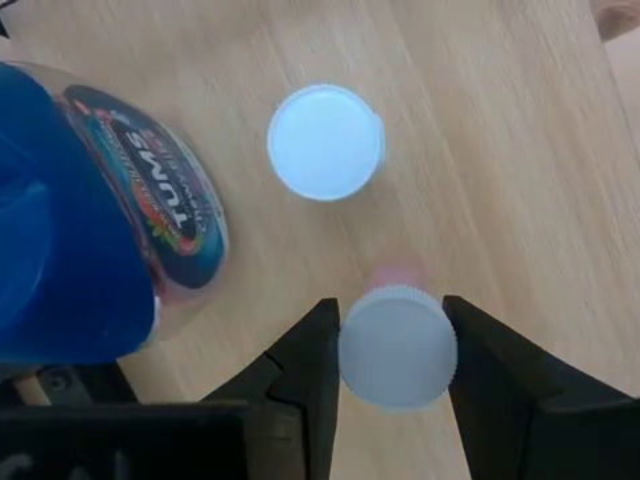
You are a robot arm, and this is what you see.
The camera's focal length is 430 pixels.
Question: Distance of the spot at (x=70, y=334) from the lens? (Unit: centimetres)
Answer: The camera is 9.1 cm from the spot at (x=70, y=334).

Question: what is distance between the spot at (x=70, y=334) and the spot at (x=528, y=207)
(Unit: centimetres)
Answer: Roughly 14.9 cm in a straight line.

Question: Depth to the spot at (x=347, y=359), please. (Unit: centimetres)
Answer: Around 9.0 cm.

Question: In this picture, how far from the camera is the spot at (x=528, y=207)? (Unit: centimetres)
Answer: About 15.7 cm from the camera.

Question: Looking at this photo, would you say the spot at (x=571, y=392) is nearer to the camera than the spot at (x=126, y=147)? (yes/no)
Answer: Yes

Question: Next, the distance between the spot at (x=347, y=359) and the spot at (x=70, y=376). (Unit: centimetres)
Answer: 16.6 cm

